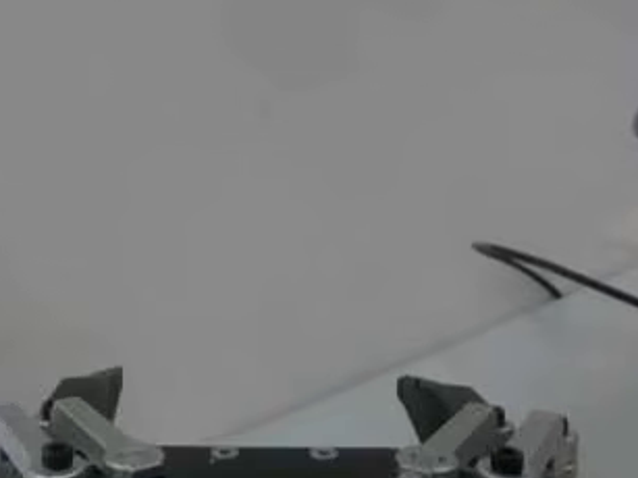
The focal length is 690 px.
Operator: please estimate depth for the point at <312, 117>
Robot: 25.1 in
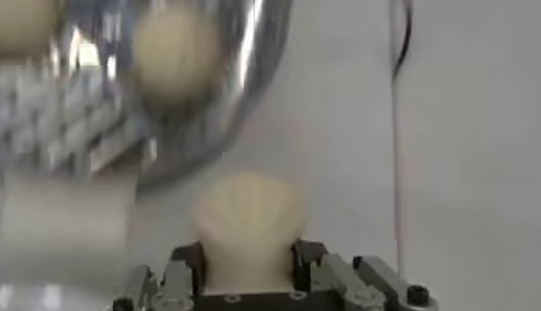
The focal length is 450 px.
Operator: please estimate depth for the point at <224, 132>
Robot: 12.9 in
